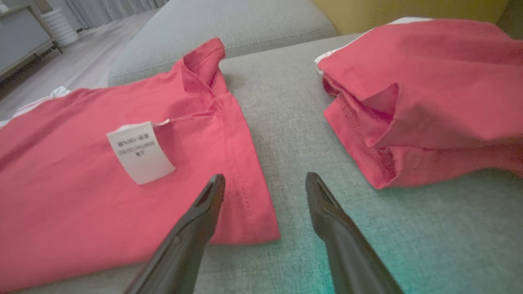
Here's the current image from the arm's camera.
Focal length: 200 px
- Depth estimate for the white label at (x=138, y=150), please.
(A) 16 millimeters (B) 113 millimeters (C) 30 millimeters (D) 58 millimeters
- B
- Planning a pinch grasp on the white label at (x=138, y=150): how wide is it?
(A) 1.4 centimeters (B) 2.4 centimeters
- B
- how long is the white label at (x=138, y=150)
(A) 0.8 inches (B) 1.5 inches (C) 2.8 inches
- B
